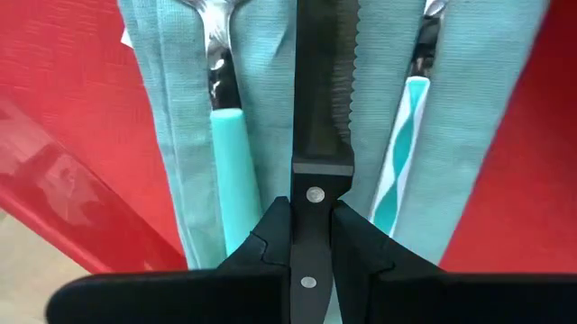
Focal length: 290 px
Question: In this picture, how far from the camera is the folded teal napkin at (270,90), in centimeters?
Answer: Roughly 9.7 cm.

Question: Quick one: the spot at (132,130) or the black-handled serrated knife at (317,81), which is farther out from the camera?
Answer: The spot at (132,130) is more distant.

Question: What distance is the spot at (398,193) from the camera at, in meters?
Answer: Depth: 0.114 m.

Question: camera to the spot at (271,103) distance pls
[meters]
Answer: Close to 0.100 m.

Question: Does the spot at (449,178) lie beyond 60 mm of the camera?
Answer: Yep

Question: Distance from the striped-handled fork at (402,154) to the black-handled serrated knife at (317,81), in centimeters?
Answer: Straight line: 4.2 cm.

